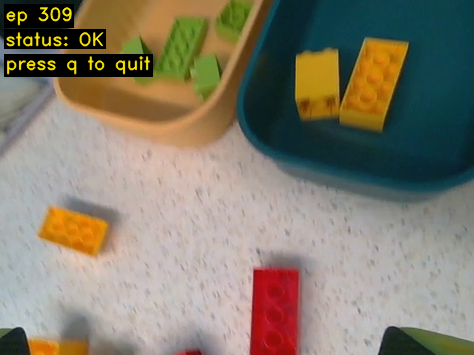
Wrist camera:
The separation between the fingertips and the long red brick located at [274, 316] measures 19 cm.
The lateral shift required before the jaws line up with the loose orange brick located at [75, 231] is 11 cm left.
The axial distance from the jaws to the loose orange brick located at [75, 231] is 23 cm.
